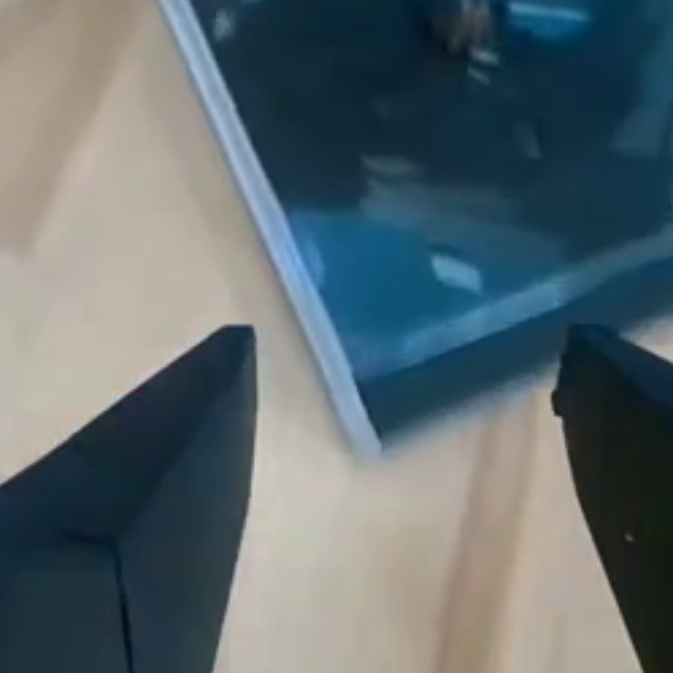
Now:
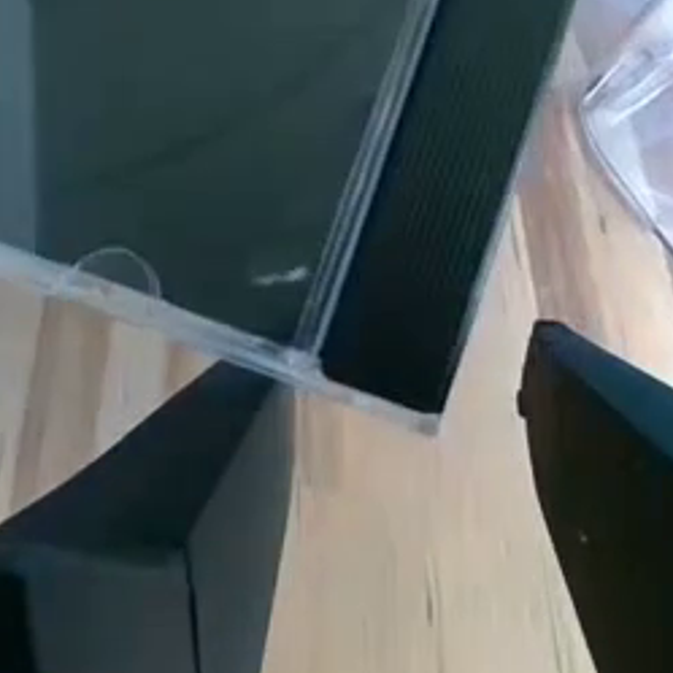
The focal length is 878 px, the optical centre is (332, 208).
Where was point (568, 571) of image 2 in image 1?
on the gripper
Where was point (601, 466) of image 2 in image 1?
on the gripper
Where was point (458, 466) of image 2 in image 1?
out of view
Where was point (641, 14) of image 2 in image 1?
out of view
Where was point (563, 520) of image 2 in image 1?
on the gripper
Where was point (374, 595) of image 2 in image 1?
out of view
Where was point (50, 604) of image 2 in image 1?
on the gripper
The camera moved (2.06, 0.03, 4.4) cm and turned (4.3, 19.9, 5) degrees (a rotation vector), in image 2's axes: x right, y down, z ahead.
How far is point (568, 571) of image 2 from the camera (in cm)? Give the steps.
In image 1: it moves with the camera, so can't triangulate
Estimated depth ≈ 9.0 cm
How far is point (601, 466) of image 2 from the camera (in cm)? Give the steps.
In image 1: it moves with the camera, so can't triangulate
Estimated depth ≈ 8.0 cm
